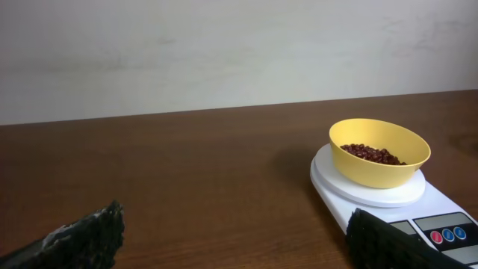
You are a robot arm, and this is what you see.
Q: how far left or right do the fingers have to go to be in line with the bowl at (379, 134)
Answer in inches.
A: 8.3 inches right
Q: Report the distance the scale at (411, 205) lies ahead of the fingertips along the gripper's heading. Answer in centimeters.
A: about 15.8 centimeters
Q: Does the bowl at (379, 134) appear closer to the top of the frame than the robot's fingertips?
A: yes
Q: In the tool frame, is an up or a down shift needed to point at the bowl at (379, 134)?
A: down
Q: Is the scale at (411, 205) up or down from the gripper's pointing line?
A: down
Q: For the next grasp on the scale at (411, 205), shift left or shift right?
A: right
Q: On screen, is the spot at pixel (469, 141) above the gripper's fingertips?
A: yes
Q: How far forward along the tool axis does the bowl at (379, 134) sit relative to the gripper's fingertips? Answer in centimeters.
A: about 25.9 centimeters
